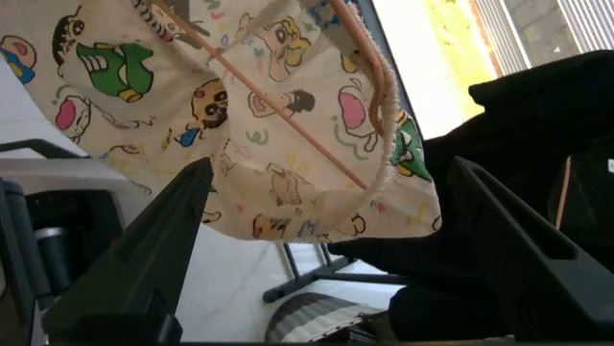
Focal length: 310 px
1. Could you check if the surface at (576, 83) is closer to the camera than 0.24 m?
nope
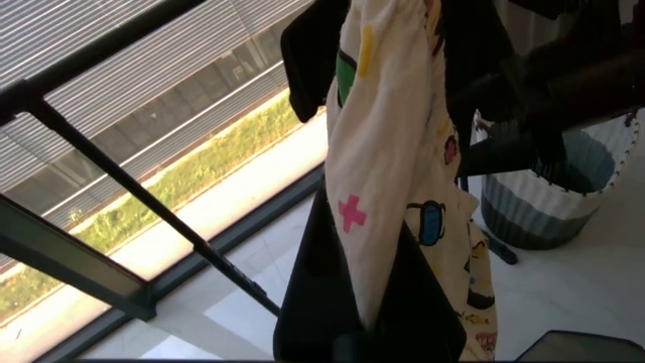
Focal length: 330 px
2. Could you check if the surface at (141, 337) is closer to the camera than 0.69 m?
nope
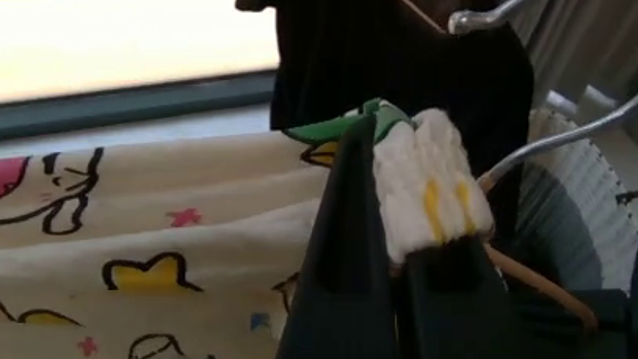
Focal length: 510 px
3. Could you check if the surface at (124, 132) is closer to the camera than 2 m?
yep
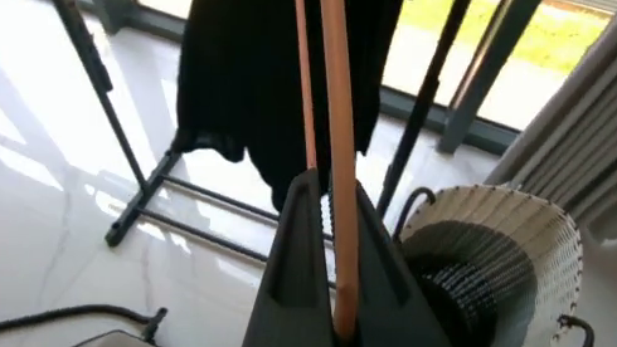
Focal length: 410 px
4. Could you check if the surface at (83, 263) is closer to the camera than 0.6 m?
nope
